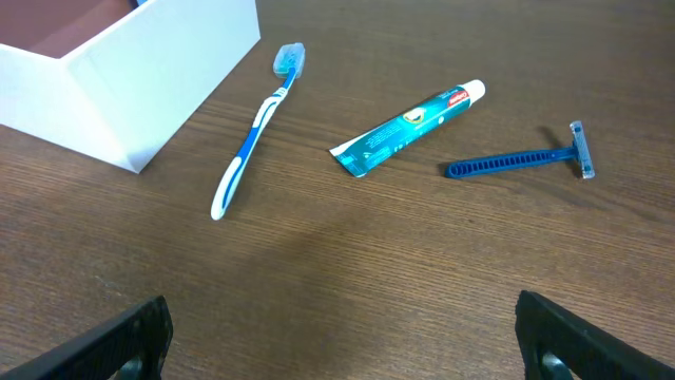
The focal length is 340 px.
Operator: Cutting the photo along a vertical line between the razor seen at 518,160 and the tube seen at 406,126, which half, right or left, would the tube seen at 406,126 end up in?
Robot: left
Operator: Moving from the tube seen at 406,126 to the toothbrush seen at 253,137, does the horizontal pixel coordinate increase?
Robot: no
Operator: If this photo were printed on thin paper and viewed through the back against a light, would the razor seen at 518,160 appear to the left or right of the toothbrush seen at 253,137?
Robot: left
